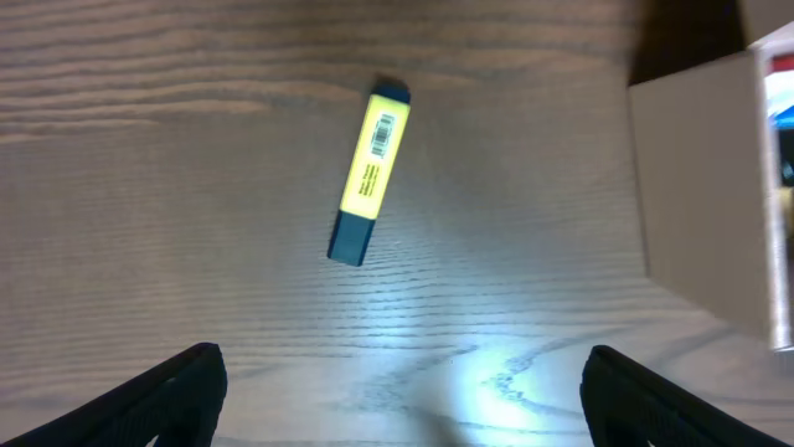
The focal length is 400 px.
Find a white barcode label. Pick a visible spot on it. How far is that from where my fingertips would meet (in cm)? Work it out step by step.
Where the fingertips would meet: at (395, 366), depth ~ 9.5 cm
White barcode label: at (381, 134), depth ~ 24.9 cm
Forward = object depth - fingertip depth = 24.9 - 9.5 = 15.4 cm
Right of the fingertips ~ -1.0 cm
Down from the fingertips ~ -8.8 cm
Straight-line distance = sqrt(forward**2 + right**2 + down**2) = sqrt(15.4**2 + (-1.0)**2 + (-8.8)**2) = 17.8 cm
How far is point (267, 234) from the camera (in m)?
0.28
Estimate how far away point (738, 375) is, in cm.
29.5
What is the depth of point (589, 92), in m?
0.26
